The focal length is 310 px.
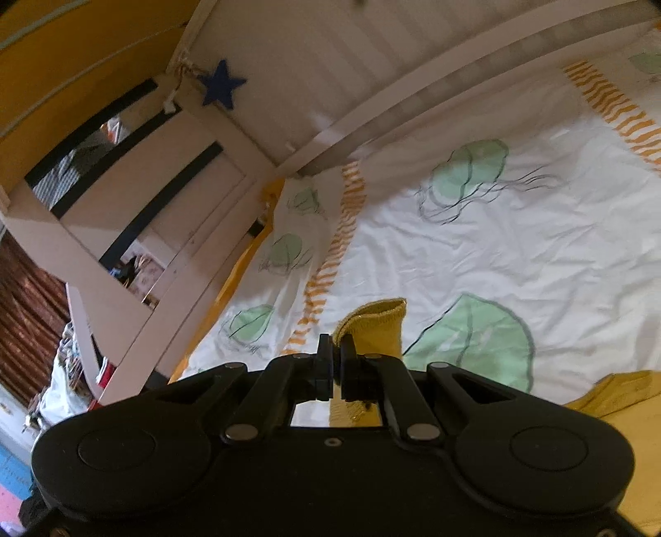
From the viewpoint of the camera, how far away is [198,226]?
1.16 meters

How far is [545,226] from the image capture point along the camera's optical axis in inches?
15.99

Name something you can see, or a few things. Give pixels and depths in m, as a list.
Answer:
- blue star (220,84): 1.114 m
- white wooden bed rail (409,85): 0.872 m
- sheet (495,256): 0.464 m

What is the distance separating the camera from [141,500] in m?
0.03

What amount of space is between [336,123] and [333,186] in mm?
251

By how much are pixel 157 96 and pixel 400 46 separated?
1044 mm

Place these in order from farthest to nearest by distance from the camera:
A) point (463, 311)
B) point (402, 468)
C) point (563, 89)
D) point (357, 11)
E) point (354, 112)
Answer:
point (354, 112) > point (357, 11) > point (563, 89) > point (463, 311) > point (402, 468)

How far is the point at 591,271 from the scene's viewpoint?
0.992ft

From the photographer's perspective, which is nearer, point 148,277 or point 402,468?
point 402,468

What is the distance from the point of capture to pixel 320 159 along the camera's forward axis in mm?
1267

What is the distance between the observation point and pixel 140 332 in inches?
35.86

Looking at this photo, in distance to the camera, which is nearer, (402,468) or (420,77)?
(402,468)

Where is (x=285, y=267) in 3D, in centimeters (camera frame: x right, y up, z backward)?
(-15.0, 1.2, -95.2)

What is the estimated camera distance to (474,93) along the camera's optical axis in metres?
0.77

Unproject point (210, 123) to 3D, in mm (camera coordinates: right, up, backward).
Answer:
(-566, 677, -1223)

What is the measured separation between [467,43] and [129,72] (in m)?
1.23

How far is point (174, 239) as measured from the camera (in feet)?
3.57

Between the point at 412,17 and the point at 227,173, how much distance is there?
3.240 feet
